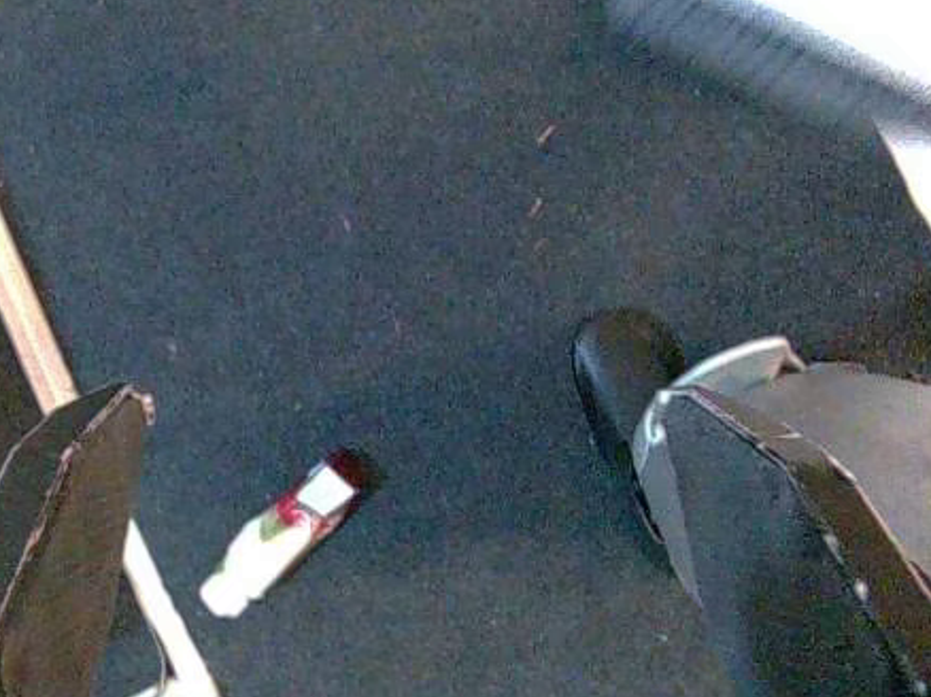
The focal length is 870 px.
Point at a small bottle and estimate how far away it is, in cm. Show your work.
Location: (288, 532)
Endpoints: (207, 605), (358, 459)
Span in the image = sqrt((358 - 207)**2 + (605 - 459)**2) = 210 px
True span ~ 16.4 cm
Depth = focal length * true span / span in the image = 870 * 16.4 / 210 = 67.9 cm
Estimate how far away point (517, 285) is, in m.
0.636
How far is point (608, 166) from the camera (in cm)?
62.6
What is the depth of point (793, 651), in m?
0.081
